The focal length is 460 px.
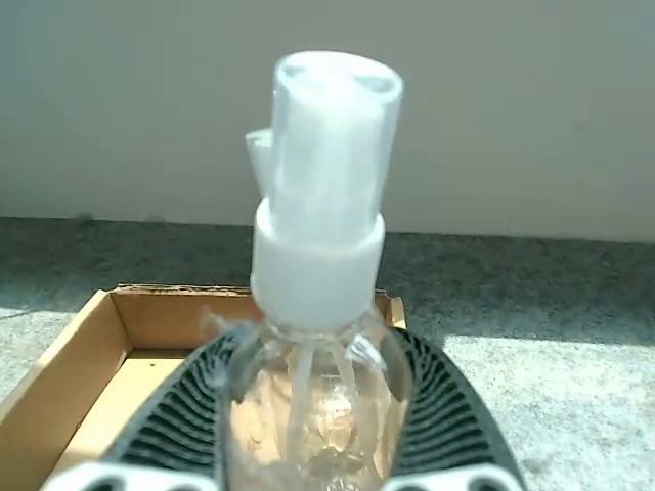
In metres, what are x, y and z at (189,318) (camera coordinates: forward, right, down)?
(0.245, -0.079, 0.039)

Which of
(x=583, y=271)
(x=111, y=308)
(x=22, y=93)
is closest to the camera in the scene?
(x=111, y=308)

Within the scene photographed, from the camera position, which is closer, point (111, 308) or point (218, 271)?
point (111, 308)

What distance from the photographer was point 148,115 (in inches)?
13.28

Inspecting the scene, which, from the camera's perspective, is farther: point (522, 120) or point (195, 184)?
point (195, 184)

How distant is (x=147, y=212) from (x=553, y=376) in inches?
12.44

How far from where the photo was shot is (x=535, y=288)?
0.298 m

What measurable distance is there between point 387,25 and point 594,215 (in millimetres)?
201

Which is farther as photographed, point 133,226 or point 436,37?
point 133,226

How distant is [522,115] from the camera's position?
0.308m

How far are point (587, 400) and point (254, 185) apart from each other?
0.259 metres

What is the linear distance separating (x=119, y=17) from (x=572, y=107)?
30.3cm

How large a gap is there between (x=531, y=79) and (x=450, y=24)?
63 mm

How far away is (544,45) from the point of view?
286mm

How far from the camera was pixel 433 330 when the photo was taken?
26.5 cm

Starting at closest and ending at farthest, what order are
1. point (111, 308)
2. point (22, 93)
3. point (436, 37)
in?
point (111, 308)
point (436, 37)
point (22, 93)

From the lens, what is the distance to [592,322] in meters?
0.270

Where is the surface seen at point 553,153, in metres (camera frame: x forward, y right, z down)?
(0.319, 0.148, -0.064)

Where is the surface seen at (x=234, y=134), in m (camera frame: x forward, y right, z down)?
(0.338, -0.076, -0.082)

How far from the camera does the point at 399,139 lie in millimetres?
326

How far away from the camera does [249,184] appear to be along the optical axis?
1.170 ft

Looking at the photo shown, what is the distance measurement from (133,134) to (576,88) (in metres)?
0.310

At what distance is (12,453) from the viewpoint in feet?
0.557
